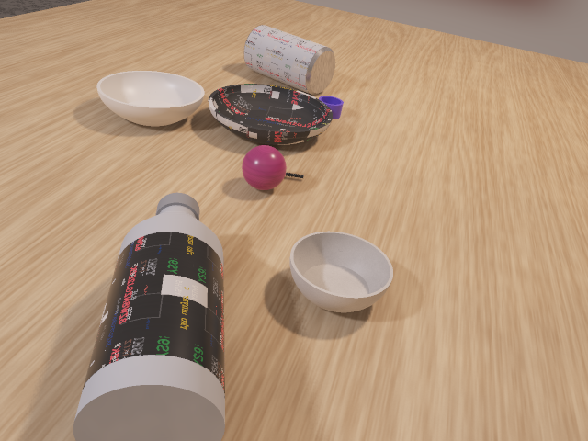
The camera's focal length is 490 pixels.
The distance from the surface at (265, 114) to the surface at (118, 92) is 0.170 m.
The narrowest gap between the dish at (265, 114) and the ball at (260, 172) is 0.047 m.
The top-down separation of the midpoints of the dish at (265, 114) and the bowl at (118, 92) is 0.132 m.
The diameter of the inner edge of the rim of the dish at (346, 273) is 0.068 m.
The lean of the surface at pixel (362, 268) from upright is 37°.
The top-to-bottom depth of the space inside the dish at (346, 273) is 0.022 m.
